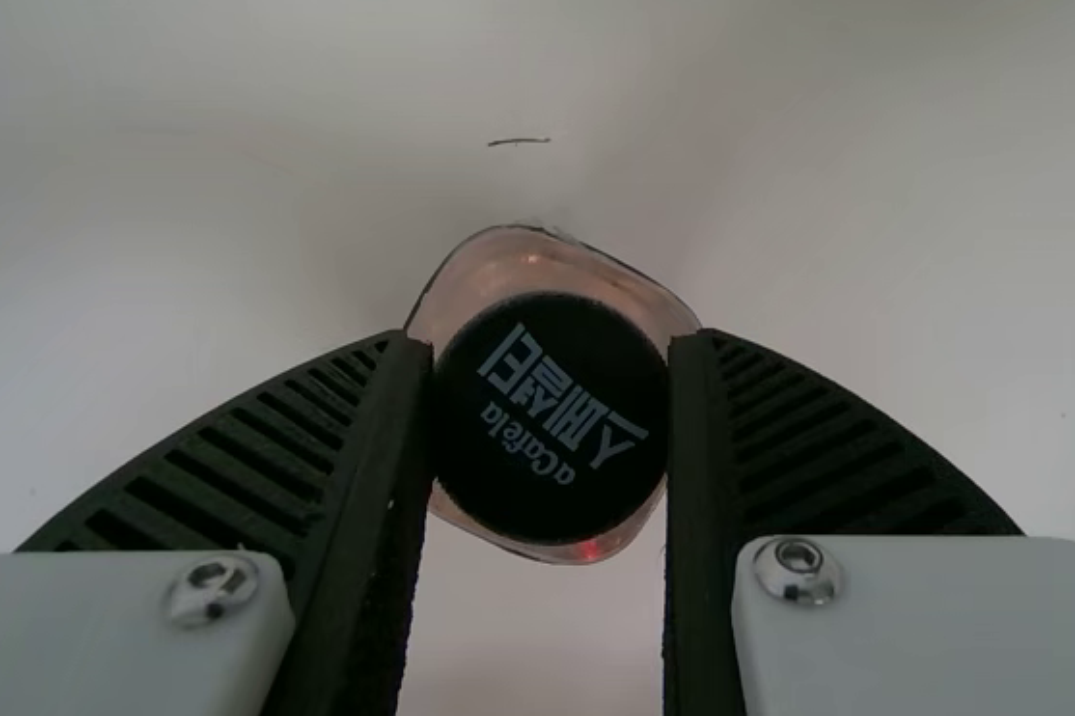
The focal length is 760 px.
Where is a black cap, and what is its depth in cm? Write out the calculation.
Position in the image: (551, 425)
Opposite edges: (550, 294), (550, 543)
Apparent size = 543 - 294 = 249 px
Real size ≈ 3.9 cm
Depth = focal length · real size / apparent size = 760 · 3.9 / 249 = 11.9 cm
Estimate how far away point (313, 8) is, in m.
0.276
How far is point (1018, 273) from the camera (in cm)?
29.7
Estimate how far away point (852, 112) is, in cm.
29.4
